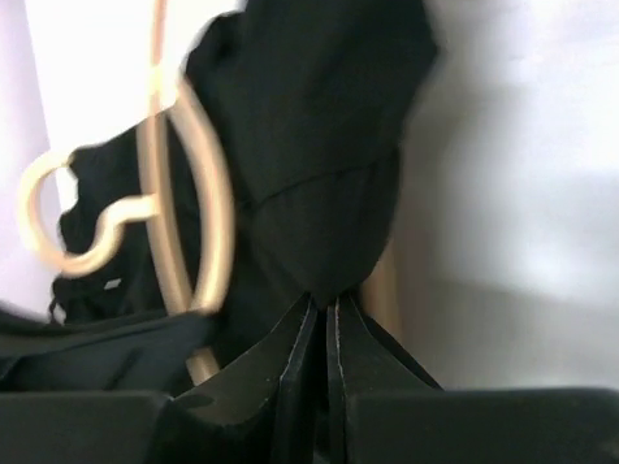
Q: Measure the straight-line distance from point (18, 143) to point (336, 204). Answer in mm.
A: 739 millimeters
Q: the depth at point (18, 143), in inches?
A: 29.5 inches
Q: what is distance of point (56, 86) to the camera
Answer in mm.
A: 635 millimeters
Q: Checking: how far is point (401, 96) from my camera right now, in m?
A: 0.159 meters
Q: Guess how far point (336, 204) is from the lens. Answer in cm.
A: 15.0 centimeters
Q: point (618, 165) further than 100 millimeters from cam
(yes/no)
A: yes
